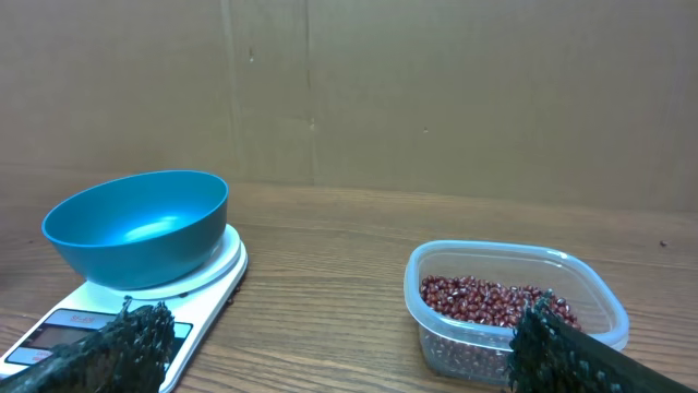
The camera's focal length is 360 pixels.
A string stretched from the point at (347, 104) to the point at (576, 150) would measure 36.4 cm.
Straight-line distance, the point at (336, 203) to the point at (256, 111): 21.4 cm.
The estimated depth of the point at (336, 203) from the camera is 58.8 cm.
